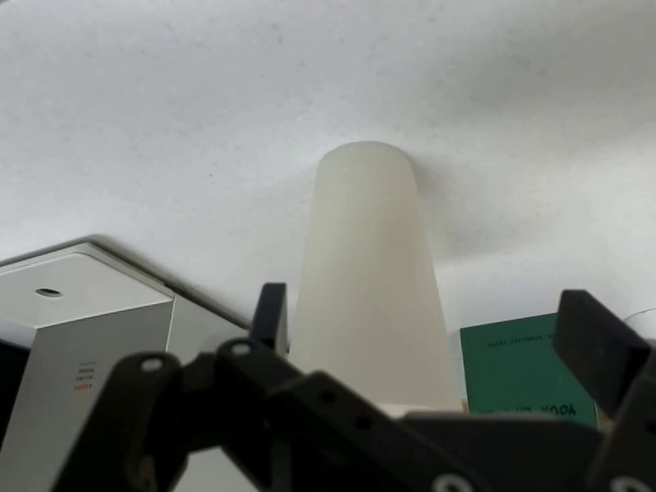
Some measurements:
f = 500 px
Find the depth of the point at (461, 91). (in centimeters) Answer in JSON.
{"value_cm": 25.4}
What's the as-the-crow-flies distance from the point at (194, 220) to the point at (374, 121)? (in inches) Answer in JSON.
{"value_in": 6.3}
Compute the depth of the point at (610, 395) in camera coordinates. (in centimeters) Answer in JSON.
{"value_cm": 13.0}
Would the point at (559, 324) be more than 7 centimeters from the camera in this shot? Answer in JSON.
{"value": true}
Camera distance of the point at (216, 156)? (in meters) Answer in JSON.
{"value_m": 0.301}
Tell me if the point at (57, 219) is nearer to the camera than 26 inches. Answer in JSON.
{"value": true}
